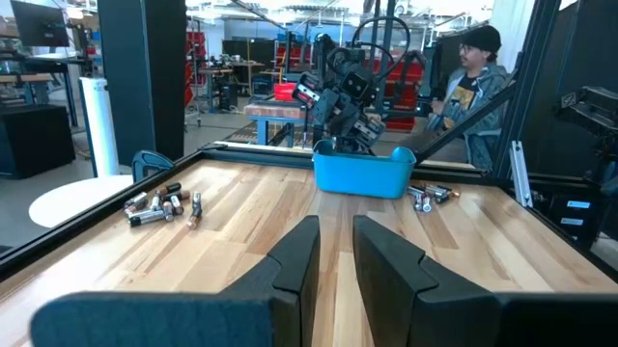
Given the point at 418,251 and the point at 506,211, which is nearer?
the point at 418,251

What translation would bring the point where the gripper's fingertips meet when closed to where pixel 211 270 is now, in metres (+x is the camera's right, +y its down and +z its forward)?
(-0.131, 0.096, 0.272)

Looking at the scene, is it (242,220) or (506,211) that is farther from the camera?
(506,211)

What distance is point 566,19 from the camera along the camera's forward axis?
2.506 metres

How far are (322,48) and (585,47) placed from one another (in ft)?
9.341

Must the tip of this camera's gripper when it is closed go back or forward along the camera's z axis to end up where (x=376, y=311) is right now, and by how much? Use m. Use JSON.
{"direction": "back", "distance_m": 0.029}

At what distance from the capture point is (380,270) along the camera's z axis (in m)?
0.076

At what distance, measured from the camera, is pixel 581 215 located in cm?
70.8

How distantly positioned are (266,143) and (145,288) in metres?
1.603

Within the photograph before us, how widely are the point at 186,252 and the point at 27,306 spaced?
0.528 feet

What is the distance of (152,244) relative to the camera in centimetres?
42.5

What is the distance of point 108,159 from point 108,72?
3.708 ft

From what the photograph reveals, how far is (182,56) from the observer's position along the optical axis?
10.768 feet

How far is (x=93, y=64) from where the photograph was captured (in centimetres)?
396.2

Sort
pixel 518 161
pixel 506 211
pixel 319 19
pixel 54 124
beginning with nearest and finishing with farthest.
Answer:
pixel 506 211, pixel 518 161, pixel 54 124, pixel 319 19

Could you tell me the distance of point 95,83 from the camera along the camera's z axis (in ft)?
6.962

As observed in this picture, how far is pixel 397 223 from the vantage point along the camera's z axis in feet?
1.737

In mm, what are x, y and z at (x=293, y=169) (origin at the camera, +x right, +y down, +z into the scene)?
(-44, -17, 766)

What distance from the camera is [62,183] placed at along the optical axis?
2.792 m

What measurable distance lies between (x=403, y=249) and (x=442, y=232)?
1.553 ft

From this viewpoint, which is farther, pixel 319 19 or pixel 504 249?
pixel 319 19

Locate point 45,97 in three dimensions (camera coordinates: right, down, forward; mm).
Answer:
(-2983, -883, 3482)

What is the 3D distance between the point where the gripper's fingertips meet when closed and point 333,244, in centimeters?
35.5

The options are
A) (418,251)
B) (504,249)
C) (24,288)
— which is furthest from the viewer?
(504,249)

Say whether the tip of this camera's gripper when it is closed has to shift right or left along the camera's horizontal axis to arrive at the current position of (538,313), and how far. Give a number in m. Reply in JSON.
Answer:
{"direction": "right", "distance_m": 0.016}

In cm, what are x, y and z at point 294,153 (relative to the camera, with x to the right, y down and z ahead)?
(-4.2, -5.9, 82.0)

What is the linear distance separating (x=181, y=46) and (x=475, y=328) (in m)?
3.737
